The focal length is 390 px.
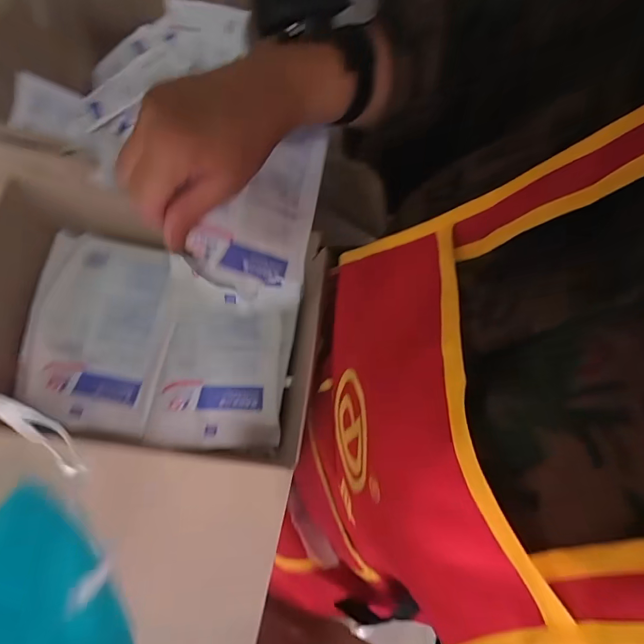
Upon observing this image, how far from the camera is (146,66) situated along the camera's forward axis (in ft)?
2.395

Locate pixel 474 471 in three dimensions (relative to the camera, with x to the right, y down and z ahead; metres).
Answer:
(0.064, 0.063, 0.170)

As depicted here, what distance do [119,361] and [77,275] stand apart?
103 millimetres

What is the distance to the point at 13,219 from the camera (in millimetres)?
338

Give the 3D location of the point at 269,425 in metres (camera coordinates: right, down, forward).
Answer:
(-0.051, 0.099, 0.373)

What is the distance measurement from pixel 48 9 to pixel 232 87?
3.035 feet

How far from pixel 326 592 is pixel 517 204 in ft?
1.316

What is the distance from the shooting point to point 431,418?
19.1 centimetres

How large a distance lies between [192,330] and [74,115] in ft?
2.291

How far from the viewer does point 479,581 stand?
176mm

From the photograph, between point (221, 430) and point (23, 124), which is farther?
point (23, 124)

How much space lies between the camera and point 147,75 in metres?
0.727

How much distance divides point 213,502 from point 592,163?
1.031 feet

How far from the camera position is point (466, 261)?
225 mm

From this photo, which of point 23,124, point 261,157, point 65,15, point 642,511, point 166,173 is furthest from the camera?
point 65,15

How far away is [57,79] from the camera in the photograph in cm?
93.3

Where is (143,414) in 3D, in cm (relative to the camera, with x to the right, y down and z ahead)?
(-16.6, 8.5, 35.6)

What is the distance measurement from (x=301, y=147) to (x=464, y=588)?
1.021 ft

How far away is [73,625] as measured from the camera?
16.7cm

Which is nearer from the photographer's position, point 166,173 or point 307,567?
point 166,173

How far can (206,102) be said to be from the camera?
0.240 m

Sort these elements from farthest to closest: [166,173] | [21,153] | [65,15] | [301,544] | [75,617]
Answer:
[65,15], [21,153], [301,544], [166,173], [75,617]
